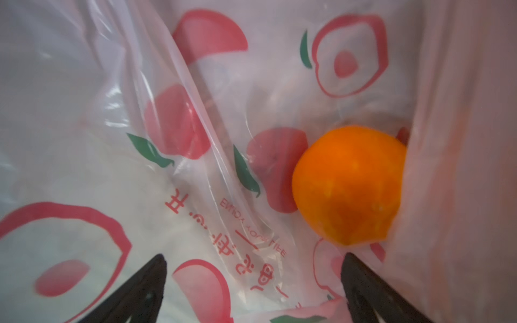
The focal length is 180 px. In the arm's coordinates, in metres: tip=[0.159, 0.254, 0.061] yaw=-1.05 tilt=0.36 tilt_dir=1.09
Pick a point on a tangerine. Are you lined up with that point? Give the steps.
Tangerine: pixel (349, 184)
Where the gripper would land: (264, 217)
Error right in the image ≈ 0.050 m
Error up in the image ≈ 0.037 m
Image right, in the arm's axes = (cos(yaw), sin(yaw)) = (cos(-1.05), sin(-1.05)) = (0.498, -0.867)
Image up, in the arm's axes = (-sin(yaw), cos(yaw)) = (0.867, 0.498)
Move = error right × image right + error up × image up = 0.050 × (0.498, -0.867) + 0.037 × (0.867, 0.498) = (0.057, -0.025) m
Goal = tip + move = (0.159, 0.254) + (0.057, -0.025) = (0.216, 0.229) m
Length of the move = √(0.057² + (-0.025)²) = 0.062 m
Lined up (within 0.02 m)? 0.062 ≥ 0.02, so no
